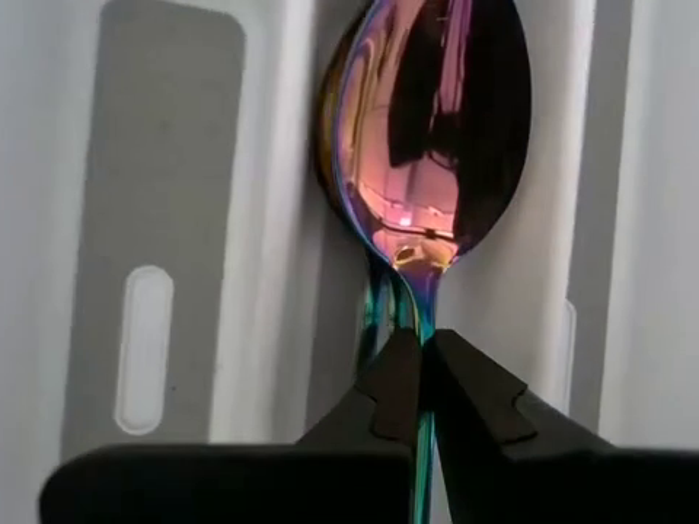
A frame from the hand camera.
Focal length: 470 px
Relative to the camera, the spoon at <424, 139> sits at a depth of 11.1 cm.
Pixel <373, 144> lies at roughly 11.0 cm from the camera.
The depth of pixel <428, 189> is 11.2 cm.
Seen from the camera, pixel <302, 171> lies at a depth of 12.9 cm.
